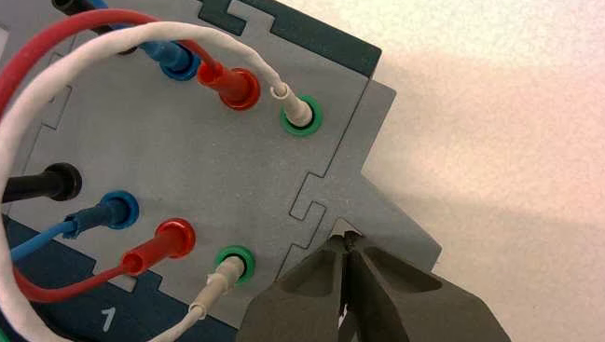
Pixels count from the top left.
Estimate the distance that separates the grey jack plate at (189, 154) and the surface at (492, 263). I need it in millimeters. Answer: About 172 mm.
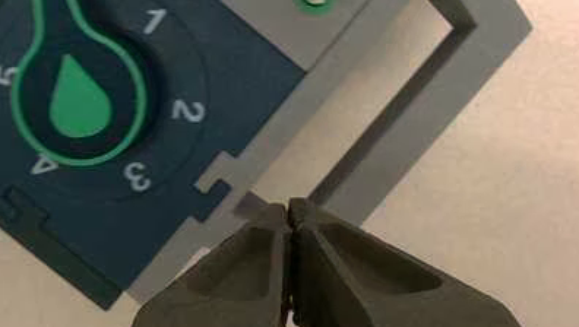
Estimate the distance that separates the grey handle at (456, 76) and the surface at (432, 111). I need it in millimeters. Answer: About 14 mm.
